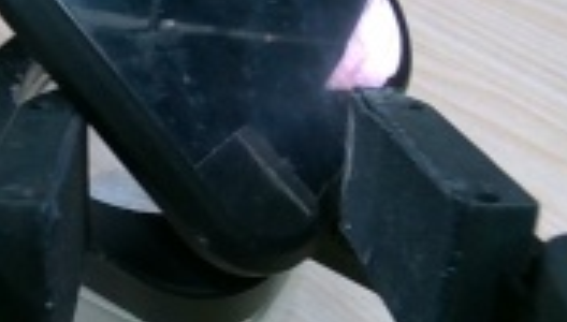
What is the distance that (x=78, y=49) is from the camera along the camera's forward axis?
0.326ft

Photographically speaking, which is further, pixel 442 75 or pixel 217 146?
pixel 442 75

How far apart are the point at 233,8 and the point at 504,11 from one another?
0.736 feet

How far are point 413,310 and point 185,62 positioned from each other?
0.192 feet

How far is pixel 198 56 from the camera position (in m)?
0.123

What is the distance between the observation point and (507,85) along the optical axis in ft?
0.954

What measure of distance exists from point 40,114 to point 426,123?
0.049 m

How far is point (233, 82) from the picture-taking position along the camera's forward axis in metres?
0.126

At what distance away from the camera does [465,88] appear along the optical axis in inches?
11.19

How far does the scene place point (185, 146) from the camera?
117 mm

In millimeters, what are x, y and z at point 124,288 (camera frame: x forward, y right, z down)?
(115, -26, 21)

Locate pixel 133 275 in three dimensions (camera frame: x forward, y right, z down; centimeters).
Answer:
(11.1, -2.4, 1.8)

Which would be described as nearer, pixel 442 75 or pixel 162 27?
pixel 162 27

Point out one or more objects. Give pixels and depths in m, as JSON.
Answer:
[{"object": "raised square lid", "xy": [188, 14], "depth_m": 0.123}]

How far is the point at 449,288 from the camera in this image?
78 millimetres

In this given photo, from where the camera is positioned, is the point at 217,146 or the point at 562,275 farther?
the point at 217,146

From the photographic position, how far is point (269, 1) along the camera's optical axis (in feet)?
0.445
